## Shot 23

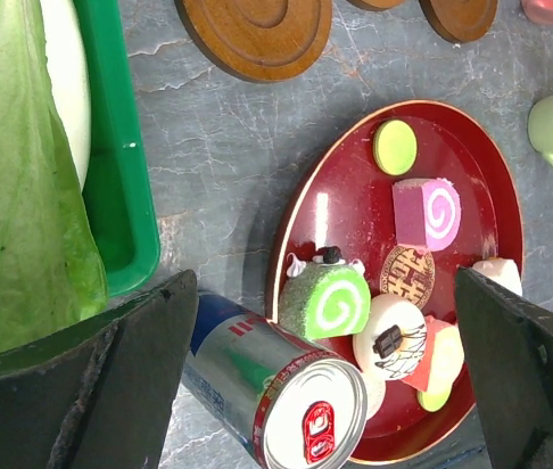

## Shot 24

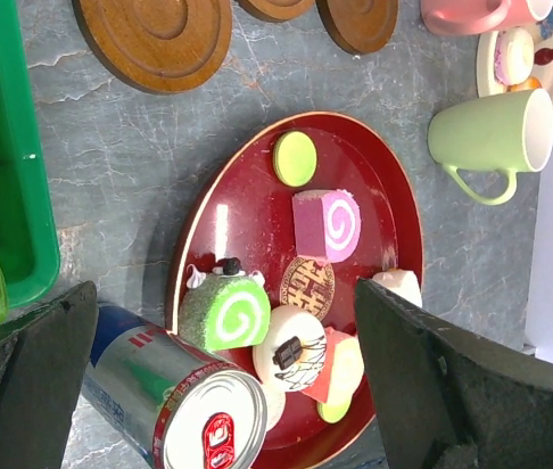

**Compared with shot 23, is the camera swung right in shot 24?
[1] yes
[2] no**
1

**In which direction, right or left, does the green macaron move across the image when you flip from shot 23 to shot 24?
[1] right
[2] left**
2

